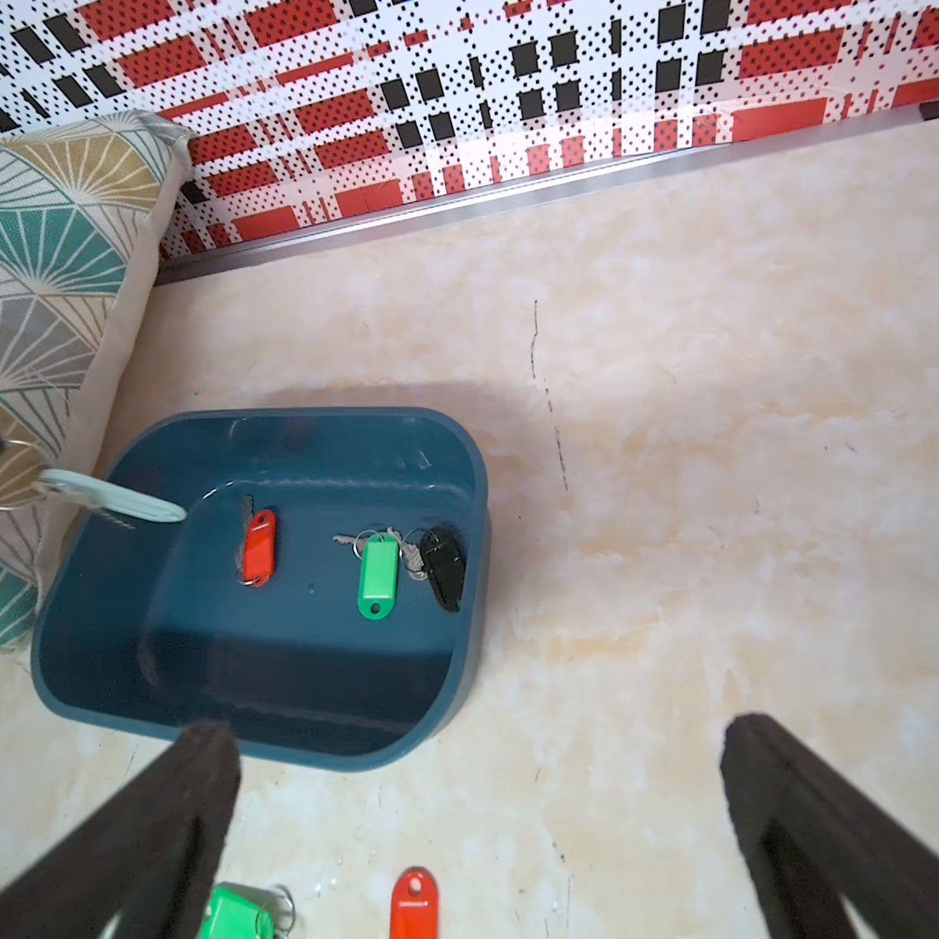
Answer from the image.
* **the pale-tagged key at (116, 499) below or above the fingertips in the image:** above
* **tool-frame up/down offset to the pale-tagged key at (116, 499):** down by 0.058 m
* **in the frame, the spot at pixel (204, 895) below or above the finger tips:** below
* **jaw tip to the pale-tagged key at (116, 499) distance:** 0.277 m
